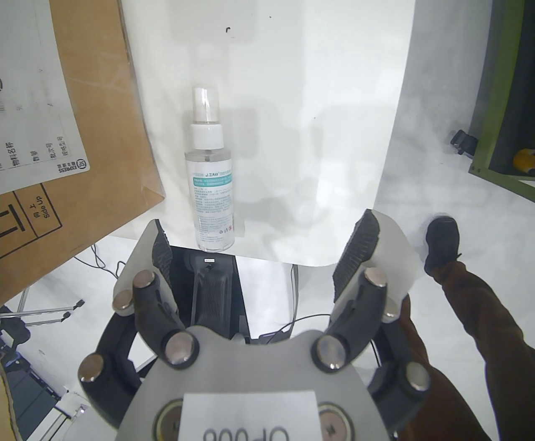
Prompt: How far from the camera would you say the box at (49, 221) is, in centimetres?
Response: 12.1 centimetres

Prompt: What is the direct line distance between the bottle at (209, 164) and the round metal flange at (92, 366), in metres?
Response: 0.134 metres

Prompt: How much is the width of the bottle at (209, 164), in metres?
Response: 0.036 metres

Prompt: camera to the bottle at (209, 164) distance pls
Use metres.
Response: 0.160 metres

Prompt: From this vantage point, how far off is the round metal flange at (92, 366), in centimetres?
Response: 6.0 centimetres

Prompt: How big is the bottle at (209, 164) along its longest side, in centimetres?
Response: 14.3 centimetres

